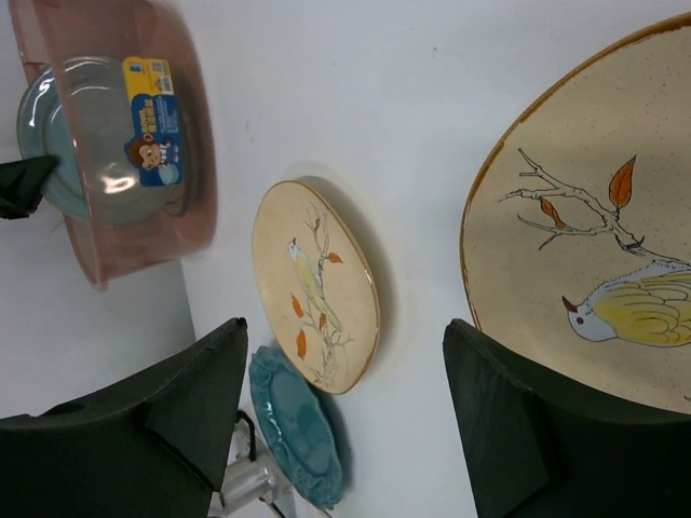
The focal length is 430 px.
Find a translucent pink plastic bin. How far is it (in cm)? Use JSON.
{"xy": [56, 31], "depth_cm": 41.6}
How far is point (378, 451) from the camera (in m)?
0.41
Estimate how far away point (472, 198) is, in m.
0.23
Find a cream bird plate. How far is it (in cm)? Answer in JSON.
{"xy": [315, 285], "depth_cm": 41.1}
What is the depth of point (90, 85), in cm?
43.5
